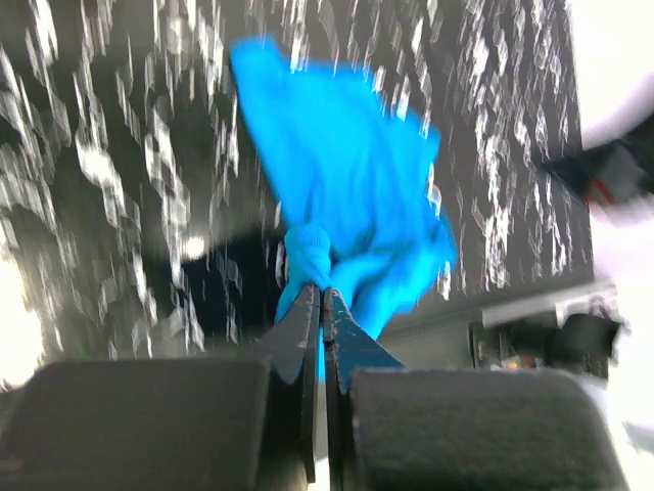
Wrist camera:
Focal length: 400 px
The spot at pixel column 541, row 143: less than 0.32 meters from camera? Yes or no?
no
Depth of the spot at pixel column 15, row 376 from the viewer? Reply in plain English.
The camera is 0.319 meters from the spot at pixel column 15, row 376.
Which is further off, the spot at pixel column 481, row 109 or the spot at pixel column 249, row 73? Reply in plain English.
The spot at pixel column 481, row 109 is more distant.
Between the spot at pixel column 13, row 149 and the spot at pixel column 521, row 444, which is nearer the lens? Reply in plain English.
The spot at pixel column 521, row 444 is the nearer one.
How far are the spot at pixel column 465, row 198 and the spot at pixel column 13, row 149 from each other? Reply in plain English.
Around 0.521 meters, point to point.
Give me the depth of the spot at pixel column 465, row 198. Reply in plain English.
It's about 0.575 meters away.
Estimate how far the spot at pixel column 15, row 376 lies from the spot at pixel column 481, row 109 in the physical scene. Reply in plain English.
They're about 0.643 meters apart.
